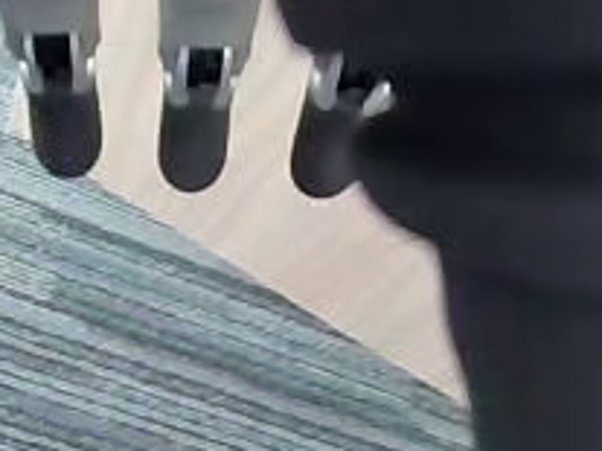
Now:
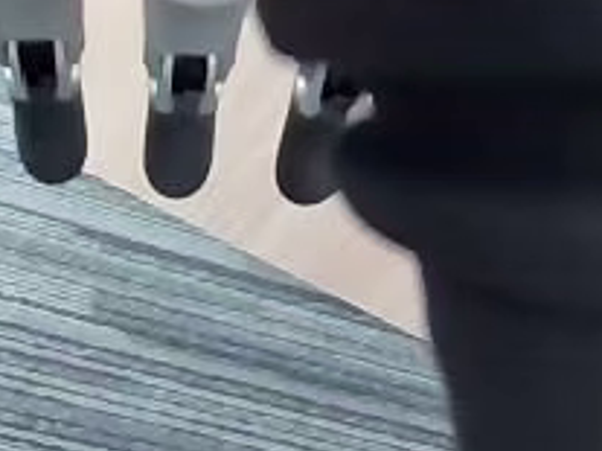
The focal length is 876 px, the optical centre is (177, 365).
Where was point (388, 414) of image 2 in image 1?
[344, 427]
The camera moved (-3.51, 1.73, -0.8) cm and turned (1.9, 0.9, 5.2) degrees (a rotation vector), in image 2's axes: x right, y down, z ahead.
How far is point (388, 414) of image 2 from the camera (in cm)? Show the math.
Match in image 1: (344, 427)
Lens distortion: small
With the camera's turn undone = (344, 427) rotated by (-1.9, -0.9, -5.2) degrees = (336, 441)
Parallax in x = 336 - 388 = -52 px
Pixels from centre = 336 - 177 = 159 px
Depth = (focal length * move right - pixels from centre * move ahead) / parallax = (876 * (-3.51) - 159 * (-0.8)) / (-52) = (-3074.76 - (-127.2)) / (-52) = -2947.56 / (-52) = 56.7 cm
